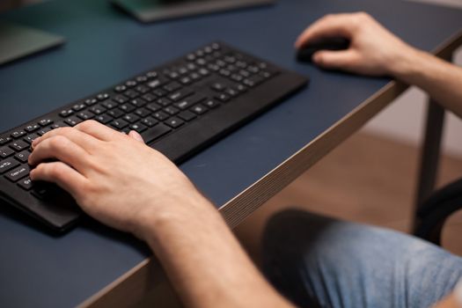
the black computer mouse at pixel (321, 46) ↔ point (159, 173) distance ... 46.4 cm
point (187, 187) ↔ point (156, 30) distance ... 52.2 cm
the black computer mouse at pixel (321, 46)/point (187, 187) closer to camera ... point (187, 187)
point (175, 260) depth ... 86.8 cm
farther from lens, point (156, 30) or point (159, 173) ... point (156, 30)
